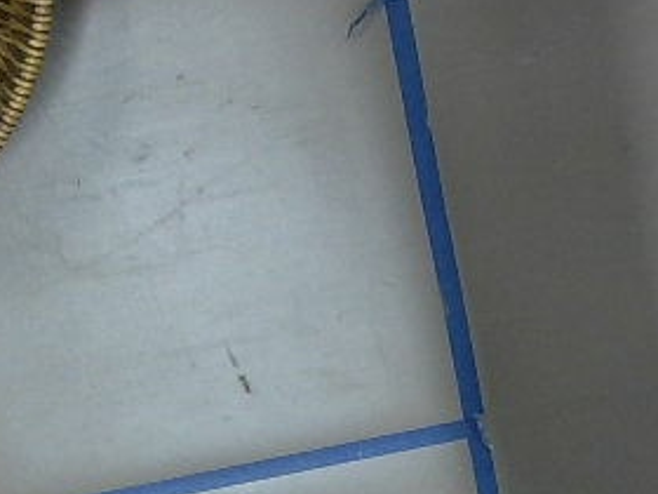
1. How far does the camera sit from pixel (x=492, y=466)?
Around 50.6 cm
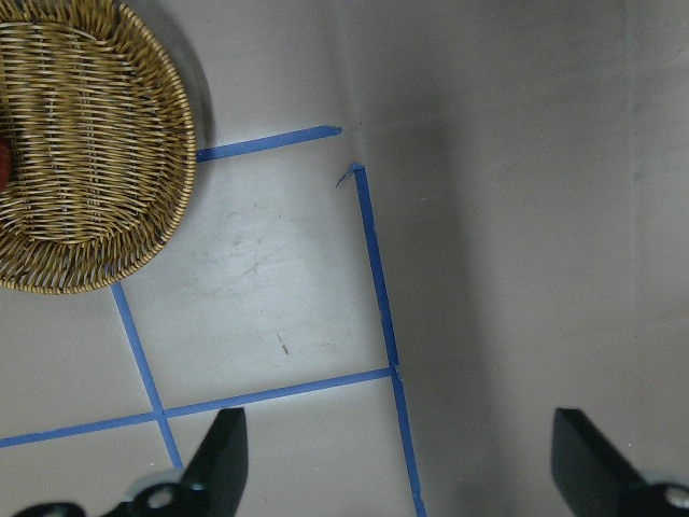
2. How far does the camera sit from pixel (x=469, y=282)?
Around 46.2 cm
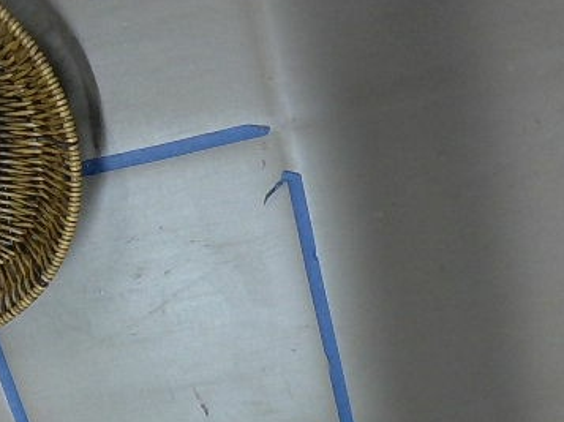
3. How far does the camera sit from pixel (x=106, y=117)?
Around 47.3 cm
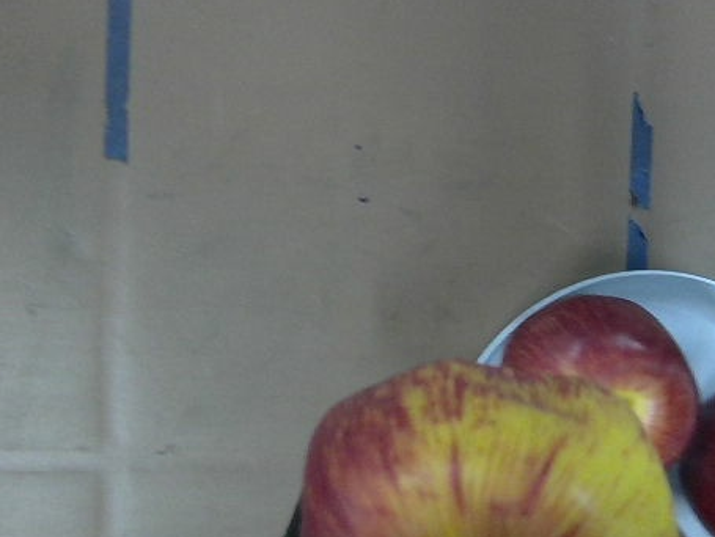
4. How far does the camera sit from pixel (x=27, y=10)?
Around 31.6 cm
